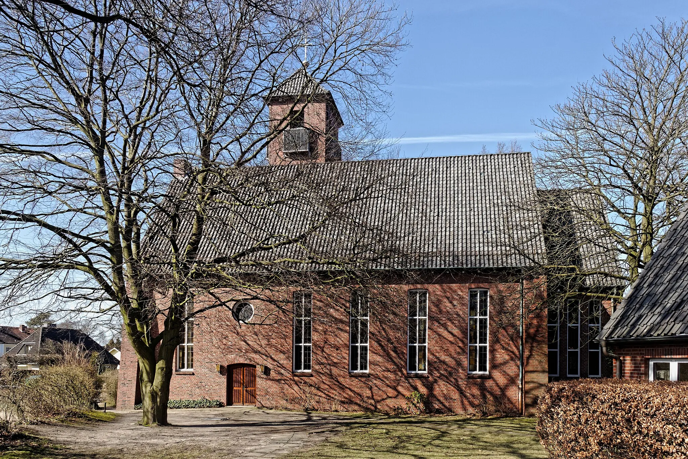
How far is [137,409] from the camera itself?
936 inches

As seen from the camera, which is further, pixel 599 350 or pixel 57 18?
pixel 599 350

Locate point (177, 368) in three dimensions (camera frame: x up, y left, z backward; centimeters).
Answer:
(-573, 686, -2398)

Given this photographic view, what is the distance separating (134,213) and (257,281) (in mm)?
3889

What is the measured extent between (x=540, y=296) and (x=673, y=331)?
11813 millimetres

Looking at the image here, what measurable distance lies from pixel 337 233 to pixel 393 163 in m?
5.36

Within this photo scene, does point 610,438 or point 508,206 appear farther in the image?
point 508,206

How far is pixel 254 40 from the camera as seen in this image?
13391 millimetres

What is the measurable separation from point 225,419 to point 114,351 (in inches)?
2100

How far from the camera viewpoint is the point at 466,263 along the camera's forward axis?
2144cm

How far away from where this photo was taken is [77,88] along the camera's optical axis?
48.9ft

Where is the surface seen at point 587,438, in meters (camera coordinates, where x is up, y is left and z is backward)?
(-3.28, -3.83, -9.14)

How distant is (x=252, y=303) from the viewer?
920 inches

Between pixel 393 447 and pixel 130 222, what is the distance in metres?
9.20

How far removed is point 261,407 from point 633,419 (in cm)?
1773

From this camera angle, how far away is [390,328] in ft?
72.6

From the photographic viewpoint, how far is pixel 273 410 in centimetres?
2242

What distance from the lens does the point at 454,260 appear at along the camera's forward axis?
71.1 ft

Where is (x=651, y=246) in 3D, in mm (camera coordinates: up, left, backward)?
(-509, -9060, -17125)

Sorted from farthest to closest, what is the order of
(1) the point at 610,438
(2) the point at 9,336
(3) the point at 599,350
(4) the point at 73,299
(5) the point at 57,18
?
(2) the point at 9,336 > (3) the point at 599,350 > (4) the point at 73,299 > (1) the point at 610,438 > (5) the point at 57,18

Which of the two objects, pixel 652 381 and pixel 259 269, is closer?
pixel 652 381

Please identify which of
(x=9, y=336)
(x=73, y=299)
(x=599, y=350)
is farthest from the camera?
(x=9, y=336)

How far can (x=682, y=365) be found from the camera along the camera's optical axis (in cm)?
927
